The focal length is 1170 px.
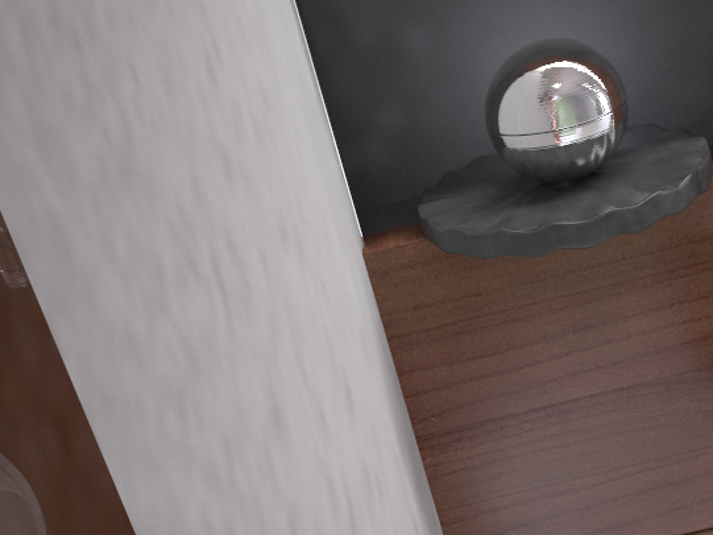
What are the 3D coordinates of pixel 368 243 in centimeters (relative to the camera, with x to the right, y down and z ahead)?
(1, -2, 91)

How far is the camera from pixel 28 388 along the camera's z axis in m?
0.23

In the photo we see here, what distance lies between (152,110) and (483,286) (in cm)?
54

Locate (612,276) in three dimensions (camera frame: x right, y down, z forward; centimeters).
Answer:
(20, 1, 89)

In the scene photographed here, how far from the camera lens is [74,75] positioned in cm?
32

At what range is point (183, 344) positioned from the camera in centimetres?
35

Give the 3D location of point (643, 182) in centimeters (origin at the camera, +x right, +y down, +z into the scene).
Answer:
(20, -6, 80)

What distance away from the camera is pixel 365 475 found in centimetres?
64

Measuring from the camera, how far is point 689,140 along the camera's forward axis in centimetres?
85

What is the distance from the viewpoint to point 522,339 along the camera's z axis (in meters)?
0.91

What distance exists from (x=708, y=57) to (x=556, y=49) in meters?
0.21

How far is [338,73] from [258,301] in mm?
514

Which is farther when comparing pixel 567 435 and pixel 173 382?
pixel 567 435

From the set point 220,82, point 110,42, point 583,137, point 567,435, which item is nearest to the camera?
point 110,42

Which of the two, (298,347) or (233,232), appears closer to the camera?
(233,232)

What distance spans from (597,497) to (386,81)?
387mm

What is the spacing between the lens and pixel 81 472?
248 millimetres

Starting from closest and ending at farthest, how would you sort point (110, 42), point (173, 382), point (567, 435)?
point (173, 382) → point (110, 42) → point (567, 435)

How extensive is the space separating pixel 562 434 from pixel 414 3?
0.37 meters

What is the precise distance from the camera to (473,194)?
2.86 ft

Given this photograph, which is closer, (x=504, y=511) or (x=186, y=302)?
(x=186, y=302)

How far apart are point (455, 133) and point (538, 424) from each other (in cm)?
25

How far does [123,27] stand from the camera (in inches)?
14.9
